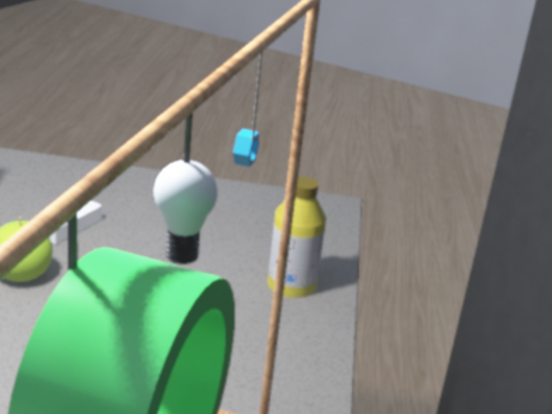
Input: Give me the depth of the nut seen at column 245, row 148. Use centimeters. Tell me briefly.
Output: About 51.1 cm.
Input: Let me know the depth of the point at column 442, row 365. Use centimeters. Tell me briefly.
Output: Looks like 240.3 cm.
Input: Checking: how far is the point at column 176, row 325 from my camera right now, in centimeters? Tell me briefly.
Output: Around 28.6 cm.
Input: Now determine: the point at column 82, row 393 or the bottle seen at column 300, row 241, which is farther from the camera? Answer in a sentence.
Output: The bottle seen at column 300, row 241 is deeper.
Input: What is the direct line distance between the point at column 532, row 214 and the nut seen at column 245, row 148, in centimeters? Answer in a sentence.
Output: I'd say 54.2 cm.
Input: Say how far the point at column 221, row 265 is from the bottle seen at column 300, row 241. Use centimeters. Tell me briefly.
Output: About 12.8 cm.
